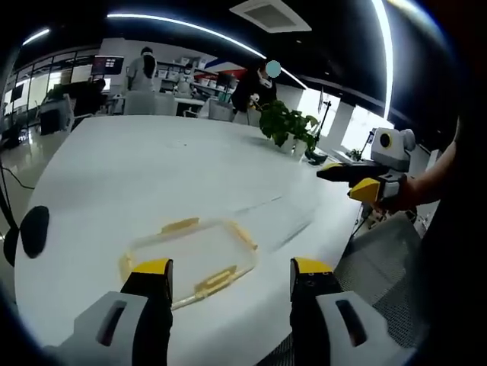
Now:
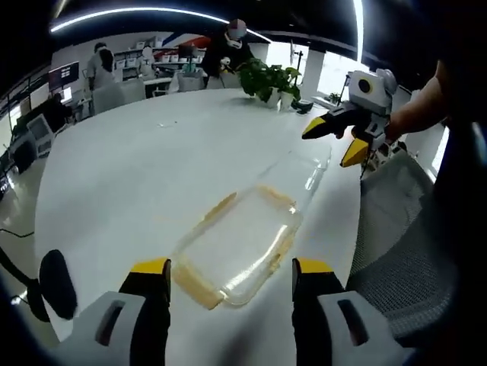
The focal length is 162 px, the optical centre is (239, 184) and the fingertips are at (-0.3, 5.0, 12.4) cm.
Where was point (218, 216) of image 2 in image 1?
[175, 234]
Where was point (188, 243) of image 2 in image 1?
[140, 246]
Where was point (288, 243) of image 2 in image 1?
[227, 281]
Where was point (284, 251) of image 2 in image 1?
[218, 286]
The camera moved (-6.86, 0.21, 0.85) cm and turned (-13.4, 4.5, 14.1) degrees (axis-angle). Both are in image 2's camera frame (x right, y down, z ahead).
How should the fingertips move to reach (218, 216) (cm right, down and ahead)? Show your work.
Match in image 1: (175, 234)
Lens distortion: too large to triangulate
Depth by eye ≈ 22.7 cm
Right of the camera ≈ -3.1 cm
Down from the camera ≈ 4.5 cm
Offset = (right, down, depth) − fingertips = (-3.1, 4.5, 22.7) − (-0.3, 5.0, 12.4) = (-2.8, -0.5, 10.3) cm
Between the fingers? no
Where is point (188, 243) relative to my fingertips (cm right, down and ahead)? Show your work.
Match in image 1: (140, 246)
Lens distortion: too large to triangulate
Depth by eye ≈ 18.6 cm
Right of the camera ≈ -6.5 cm
Down from the camera ≈ 7.4 cm
Offset = (right, down, depth) − fingertips = (-6.5, 7.4, 18.6) − (-0.3, 5.0, 12.4) = (-6.2, 2.4, 6.2) cm
Between the fingers? no
